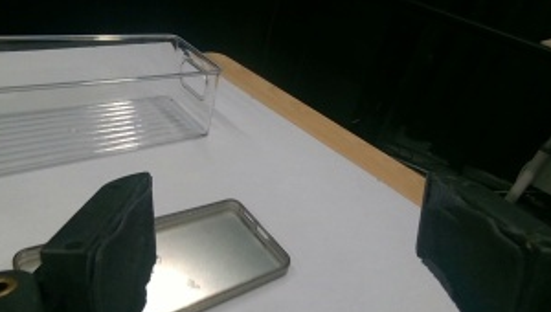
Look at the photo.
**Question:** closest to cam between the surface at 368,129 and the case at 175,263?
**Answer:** The case at 175,263

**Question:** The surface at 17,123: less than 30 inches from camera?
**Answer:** Yes

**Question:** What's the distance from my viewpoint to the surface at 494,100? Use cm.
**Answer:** About 182 centimetres

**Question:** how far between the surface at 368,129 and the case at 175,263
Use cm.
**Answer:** About 145 centimetres

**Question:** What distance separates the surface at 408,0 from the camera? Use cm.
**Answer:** About 109 centimetres

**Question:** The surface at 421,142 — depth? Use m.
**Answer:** About 2.08 metres

